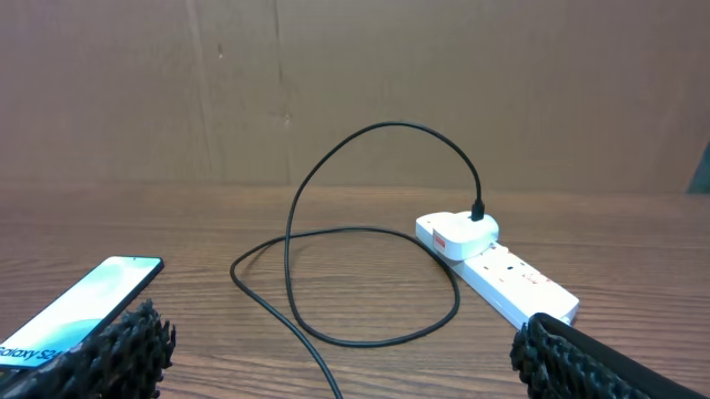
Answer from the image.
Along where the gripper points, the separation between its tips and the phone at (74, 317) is 19.6 centimetres.
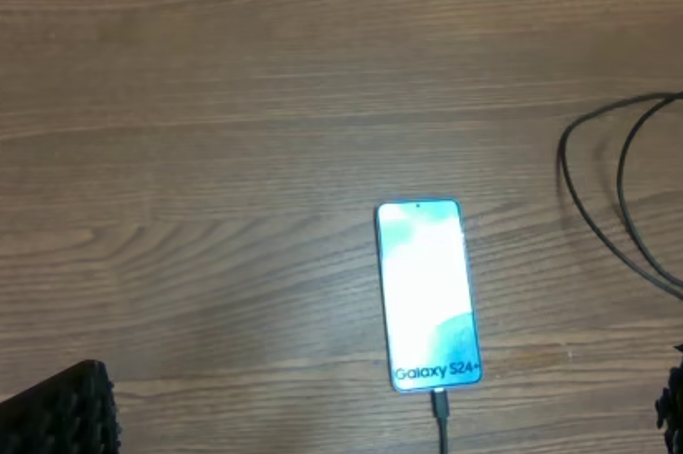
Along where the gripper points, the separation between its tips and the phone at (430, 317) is 29.1 centimetres.
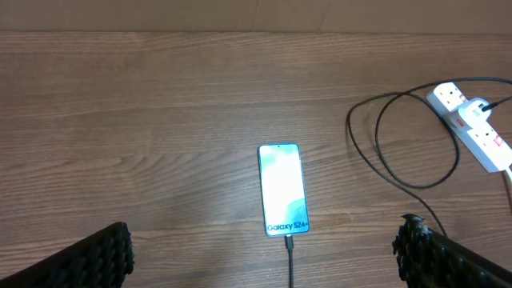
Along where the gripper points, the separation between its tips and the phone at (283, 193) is 29.9 centimetres.
